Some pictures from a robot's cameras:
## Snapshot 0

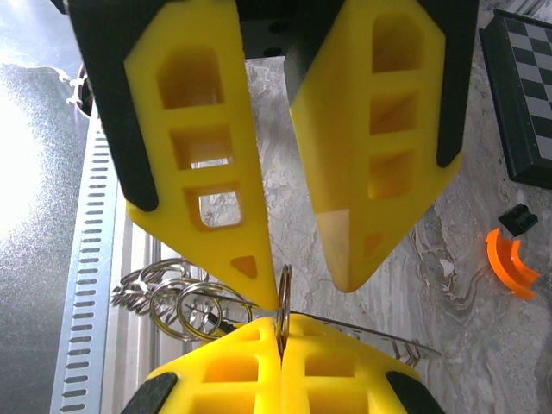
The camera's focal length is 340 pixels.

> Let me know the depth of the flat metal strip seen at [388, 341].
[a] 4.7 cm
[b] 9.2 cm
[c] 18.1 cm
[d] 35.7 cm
d
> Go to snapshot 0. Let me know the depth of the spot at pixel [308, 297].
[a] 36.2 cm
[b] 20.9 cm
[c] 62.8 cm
a
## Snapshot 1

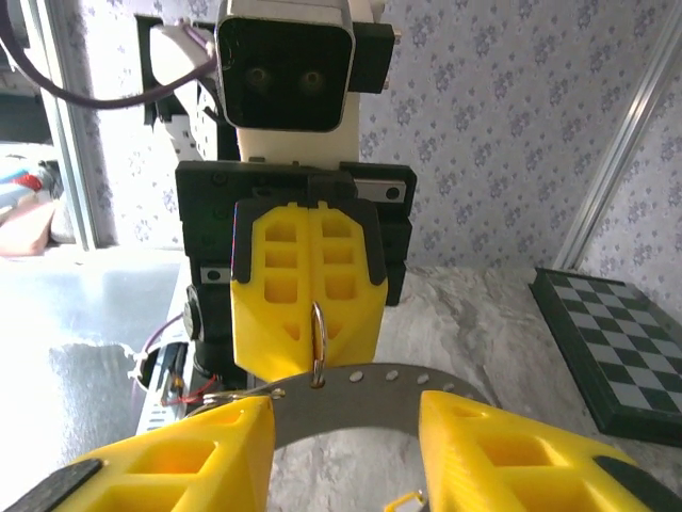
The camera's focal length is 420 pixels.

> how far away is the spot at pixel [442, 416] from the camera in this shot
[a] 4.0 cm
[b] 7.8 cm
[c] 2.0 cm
b
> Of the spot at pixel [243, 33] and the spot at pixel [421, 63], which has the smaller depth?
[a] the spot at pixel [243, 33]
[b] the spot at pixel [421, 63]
a
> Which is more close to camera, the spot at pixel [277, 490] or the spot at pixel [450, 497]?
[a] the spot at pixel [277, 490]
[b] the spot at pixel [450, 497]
b
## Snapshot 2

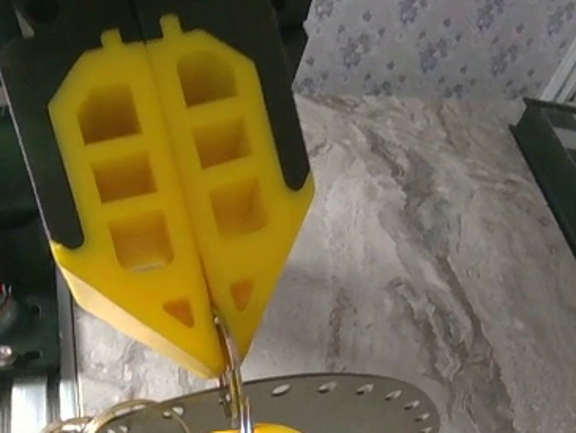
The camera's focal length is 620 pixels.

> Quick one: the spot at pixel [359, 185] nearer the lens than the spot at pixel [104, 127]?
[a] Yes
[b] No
b
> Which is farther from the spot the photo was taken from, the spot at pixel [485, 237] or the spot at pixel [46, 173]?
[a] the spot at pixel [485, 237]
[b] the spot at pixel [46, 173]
a
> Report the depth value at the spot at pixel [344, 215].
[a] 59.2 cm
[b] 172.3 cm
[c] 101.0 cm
a
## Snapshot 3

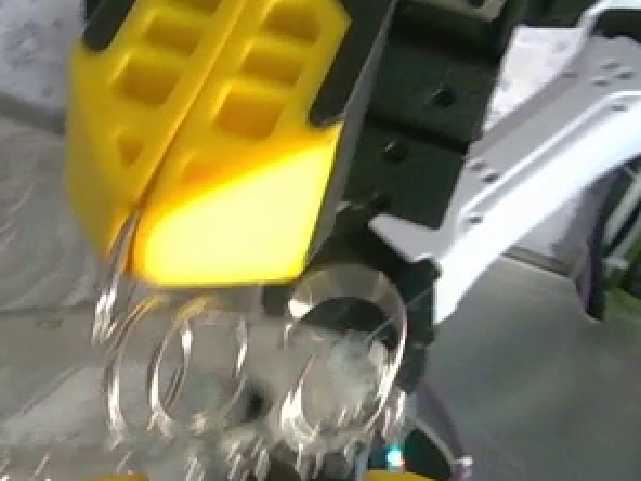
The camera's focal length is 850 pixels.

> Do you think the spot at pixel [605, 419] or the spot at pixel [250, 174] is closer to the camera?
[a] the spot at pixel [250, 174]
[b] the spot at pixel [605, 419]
a
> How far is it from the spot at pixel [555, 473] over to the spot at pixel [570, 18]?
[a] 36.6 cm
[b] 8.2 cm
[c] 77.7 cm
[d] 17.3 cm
a
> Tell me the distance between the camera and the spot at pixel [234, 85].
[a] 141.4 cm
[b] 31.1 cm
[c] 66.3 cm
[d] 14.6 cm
d
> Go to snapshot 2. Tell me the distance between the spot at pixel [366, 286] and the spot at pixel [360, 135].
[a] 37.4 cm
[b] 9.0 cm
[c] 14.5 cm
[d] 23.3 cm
d
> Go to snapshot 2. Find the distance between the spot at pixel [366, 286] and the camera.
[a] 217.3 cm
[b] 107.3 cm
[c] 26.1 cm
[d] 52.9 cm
d
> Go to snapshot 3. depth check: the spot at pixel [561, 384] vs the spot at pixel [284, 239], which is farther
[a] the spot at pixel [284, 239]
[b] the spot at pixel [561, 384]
b
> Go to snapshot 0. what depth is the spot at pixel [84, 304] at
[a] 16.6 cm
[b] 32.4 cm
b
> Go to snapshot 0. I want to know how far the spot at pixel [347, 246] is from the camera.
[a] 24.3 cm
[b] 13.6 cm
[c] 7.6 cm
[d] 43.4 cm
c
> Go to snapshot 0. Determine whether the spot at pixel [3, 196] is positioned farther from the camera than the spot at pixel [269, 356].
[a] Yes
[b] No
a
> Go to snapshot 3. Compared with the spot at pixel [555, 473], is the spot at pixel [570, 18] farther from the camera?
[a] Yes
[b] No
b
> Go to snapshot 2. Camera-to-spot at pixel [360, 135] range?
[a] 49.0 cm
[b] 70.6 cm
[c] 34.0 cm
b
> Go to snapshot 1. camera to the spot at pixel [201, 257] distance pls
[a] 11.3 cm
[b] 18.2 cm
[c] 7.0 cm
b
